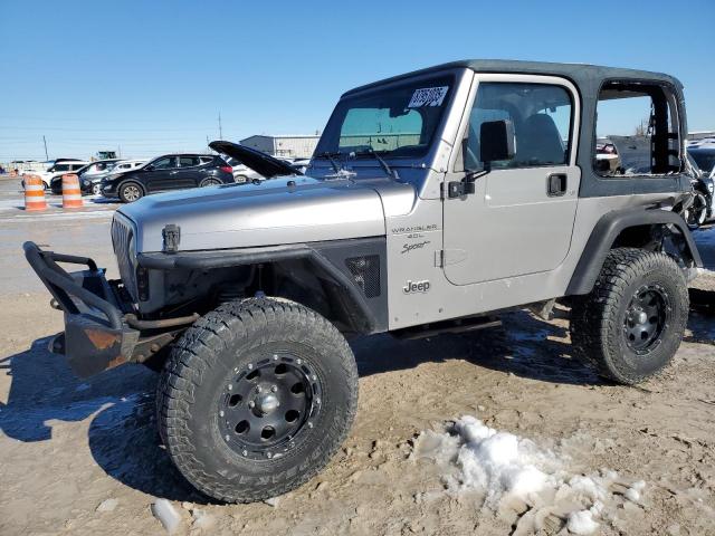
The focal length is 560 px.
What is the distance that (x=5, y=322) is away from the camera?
5.34m

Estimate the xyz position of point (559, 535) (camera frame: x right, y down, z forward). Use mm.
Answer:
(846, 1122, 2350)

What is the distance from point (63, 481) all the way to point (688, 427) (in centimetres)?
344

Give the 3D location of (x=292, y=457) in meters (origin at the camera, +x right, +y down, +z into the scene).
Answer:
(-0.31, 0.90, 2.67)

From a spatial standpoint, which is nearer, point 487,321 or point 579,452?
point 579,452

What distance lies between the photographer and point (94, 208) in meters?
16.2

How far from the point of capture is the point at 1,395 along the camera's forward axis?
3871 millimetres

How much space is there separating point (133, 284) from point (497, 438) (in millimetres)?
2060

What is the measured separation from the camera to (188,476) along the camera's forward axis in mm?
2461

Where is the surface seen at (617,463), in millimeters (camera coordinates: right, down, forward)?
(1322, 998, 2852)

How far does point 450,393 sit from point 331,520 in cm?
153

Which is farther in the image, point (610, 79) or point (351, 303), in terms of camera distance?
point (610, 79)

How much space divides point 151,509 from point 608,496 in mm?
2126

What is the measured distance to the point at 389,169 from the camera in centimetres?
321

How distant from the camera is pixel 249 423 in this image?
8.71 ft

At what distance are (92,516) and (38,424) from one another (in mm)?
1177

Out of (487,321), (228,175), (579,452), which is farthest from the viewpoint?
(228,175)

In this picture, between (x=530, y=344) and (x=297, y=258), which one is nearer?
(x=297, y=258)

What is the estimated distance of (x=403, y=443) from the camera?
10.3ft

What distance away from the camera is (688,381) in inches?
153

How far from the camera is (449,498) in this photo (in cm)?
262

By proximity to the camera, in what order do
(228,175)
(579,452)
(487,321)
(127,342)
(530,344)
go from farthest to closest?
1. (228,175)
2. (530,344)
3. (487,321)
4. (579,452)
5. (127,342)

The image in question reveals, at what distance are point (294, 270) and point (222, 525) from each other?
1.23 metres
